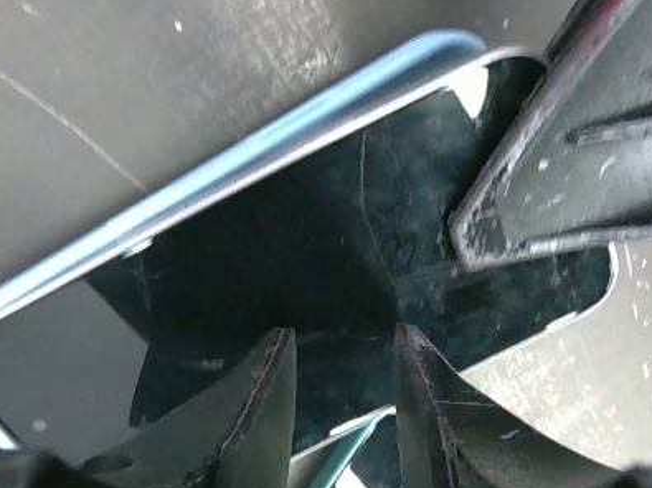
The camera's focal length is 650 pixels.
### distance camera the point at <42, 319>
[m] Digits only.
0.143

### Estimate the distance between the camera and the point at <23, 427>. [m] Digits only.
0.148

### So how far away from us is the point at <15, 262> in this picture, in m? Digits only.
0.150

